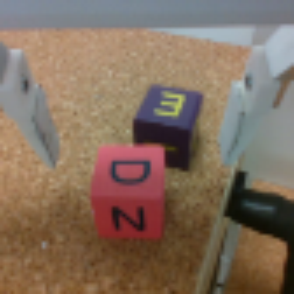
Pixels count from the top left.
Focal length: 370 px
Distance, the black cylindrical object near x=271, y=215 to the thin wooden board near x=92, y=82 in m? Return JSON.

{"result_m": 0.172}

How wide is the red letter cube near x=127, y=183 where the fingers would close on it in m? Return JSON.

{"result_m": 0.033}

